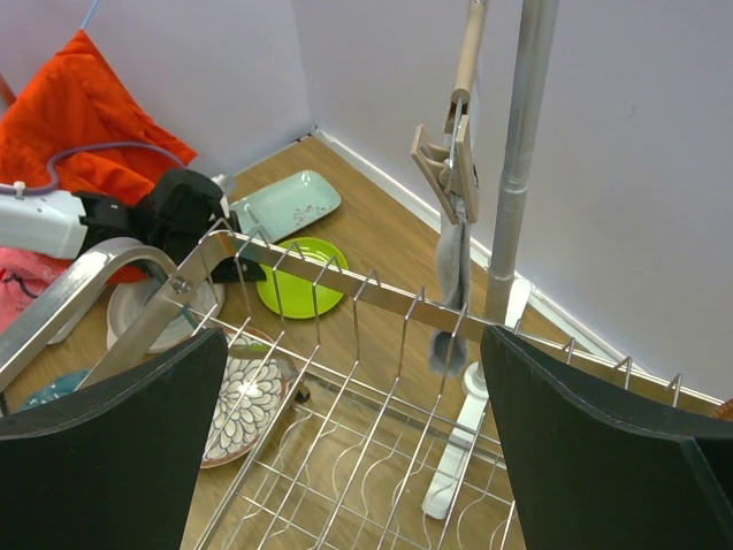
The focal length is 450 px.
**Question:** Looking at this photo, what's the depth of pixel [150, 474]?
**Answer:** It's 3.9 inches away.

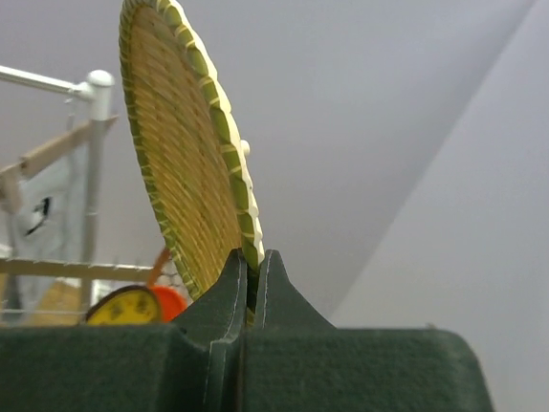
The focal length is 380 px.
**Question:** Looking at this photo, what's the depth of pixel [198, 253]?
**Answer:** It's 8.6 inches away.

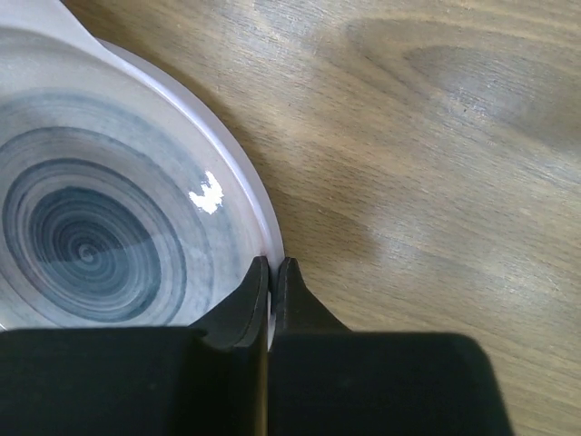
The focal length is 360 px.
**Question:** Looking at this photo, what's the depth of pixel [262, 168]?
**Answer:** It's 5.8 inches away.

